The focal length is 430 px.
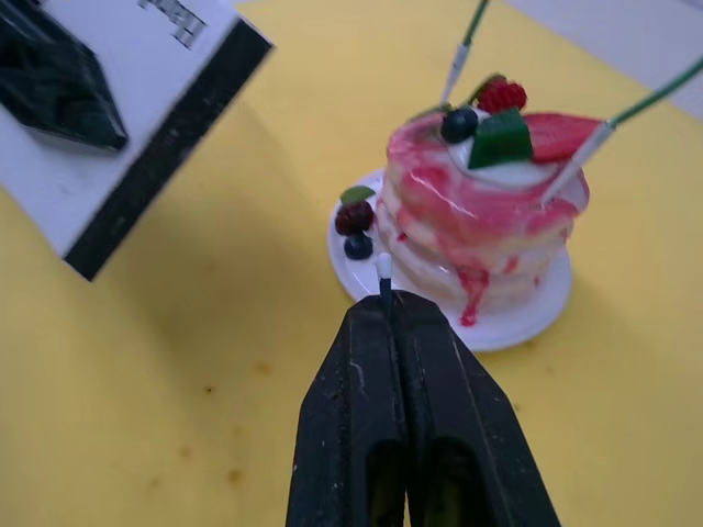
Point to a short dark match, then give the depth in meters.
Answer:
[383,271], 0.109 meters

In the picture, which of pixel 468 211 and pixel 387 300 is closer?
pixel 387 300

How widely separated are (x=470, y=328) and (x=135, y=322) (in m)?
0.15

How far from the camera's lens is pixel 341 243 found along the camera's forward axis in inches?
8.17

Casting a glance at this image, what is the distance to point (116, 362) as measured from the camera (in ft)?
0.58

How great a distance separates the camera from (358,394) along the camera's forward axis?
2.47 inches

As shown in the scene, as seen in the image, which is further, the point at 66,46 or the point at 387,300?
the point at 66,46

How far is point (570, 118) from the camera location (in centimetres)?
15.8

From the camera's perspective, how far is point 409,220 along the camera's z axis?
174mm

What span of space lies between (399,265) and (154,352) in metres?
0.11

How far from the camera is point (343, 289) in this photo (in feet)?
0.69

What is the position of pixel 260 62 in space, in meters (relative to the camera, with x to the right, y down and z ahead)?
(-0.022, -0.051, 0.107)

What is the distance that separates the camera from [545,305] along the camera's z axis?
7.76 inches

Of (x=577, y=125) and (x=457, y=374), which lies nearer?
(x=457, y=374)

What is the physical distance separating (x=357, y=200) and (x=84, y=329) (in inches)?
5.31

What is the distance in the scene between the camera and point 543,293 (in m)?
0.20

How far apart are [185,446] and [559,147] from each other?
174 mm

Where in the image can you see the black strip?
(166, 165)

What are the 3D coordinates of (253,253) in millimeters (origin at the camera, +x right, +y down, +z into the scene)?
(-49, -6, 218)
